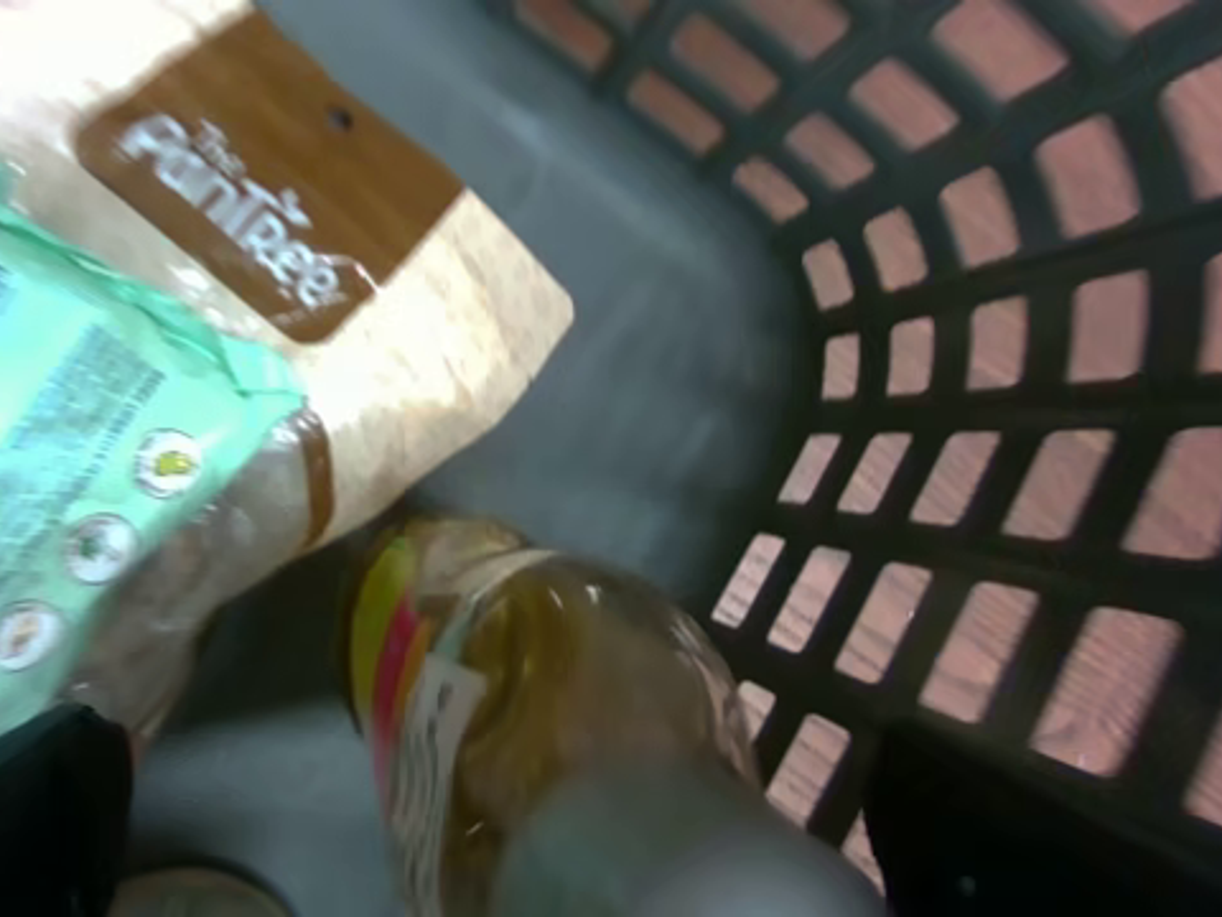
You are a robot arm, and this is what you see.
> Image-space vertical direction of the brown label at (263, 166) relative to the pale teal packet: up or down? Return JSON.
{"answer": "up"}
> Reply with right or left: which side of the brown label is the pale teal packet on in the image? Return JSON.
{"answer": "left"}
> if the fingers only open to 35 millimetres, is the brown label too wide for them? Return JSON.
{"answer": true}
